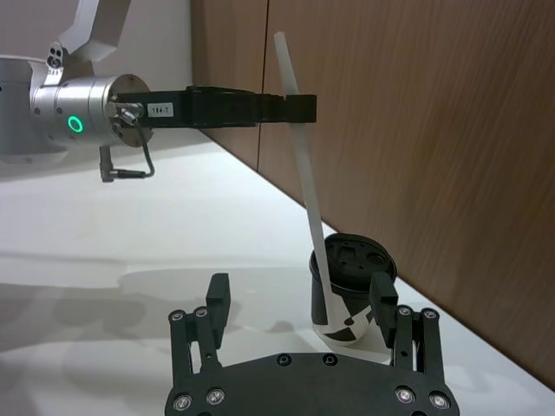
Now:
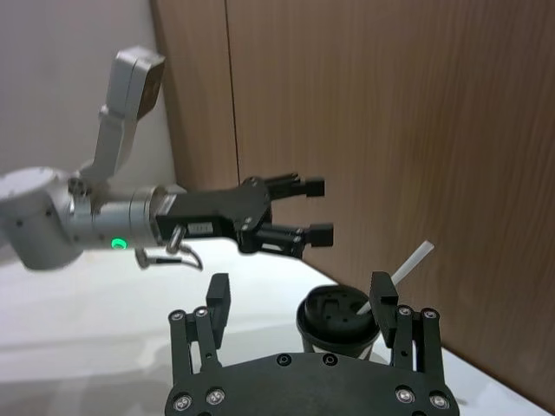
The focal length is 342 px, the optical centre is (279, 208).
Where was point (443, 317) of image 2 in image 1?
[454, 284]
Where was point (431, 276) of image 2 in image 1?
[450, 242]
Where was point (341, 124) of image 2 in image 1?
[382, 72]
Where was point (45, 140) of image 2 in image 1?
hidden
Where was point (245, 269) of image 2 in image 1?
[257, 214]
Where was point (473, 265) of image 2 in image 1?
[498, 234]
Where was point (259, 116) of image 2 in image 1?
[293, 57]
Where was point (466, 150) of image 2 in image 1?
[518, 110]
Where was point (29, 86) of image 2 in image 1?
out of view
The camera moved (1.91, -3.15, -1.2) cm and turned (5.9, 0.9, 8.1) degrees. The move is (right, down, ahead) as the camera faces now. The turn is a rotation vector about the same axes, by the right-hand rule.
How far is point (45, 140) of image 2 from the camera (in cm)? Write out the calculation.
Same point in image 1: hidden, so can't triangulate
Depth by eye ≈ 80.4 cm
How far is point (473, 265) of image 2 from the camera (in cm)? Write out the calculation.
Same point in image 1: (498, 234)
Lens distortion: small
Corrected for the turn = (498, 234) rotated by (-5.9, -0.9, -8.1) degrees = (496, 238)
Disparity in y = 238 − 265 = -27 px
Pixels from centre = 238 − 208 = 30 px
Depth = (focal length × move down − pixels from centre × move ahead) ÷ disparity = (342 × (-3.15) − 30 × (-1.2)) ÷ (-27) = (-1077.3 − (-36)) ÷ (-27) = -1041.3 ÷ (-27) = 38.6 cm
